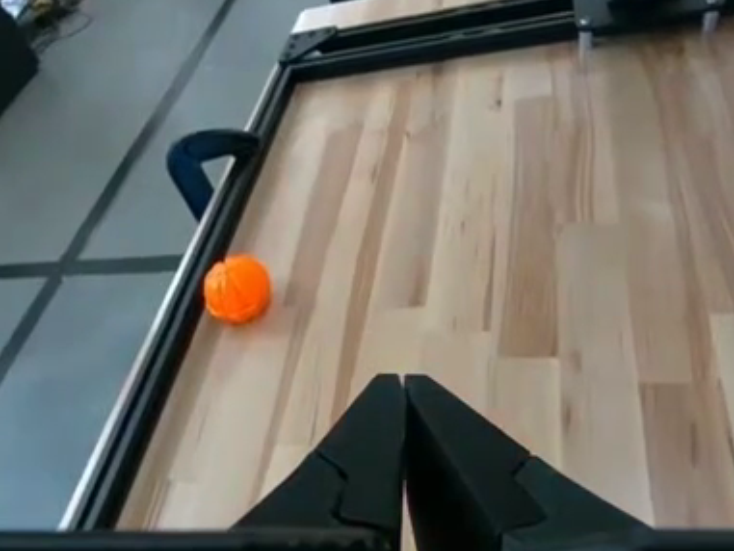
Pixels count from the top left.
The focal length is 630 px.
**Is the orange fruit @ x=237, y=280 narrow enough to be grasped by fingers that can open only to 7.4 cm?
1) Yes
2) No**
1

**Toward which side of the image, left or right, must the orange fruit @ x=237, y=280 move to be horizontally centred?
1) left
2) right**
2

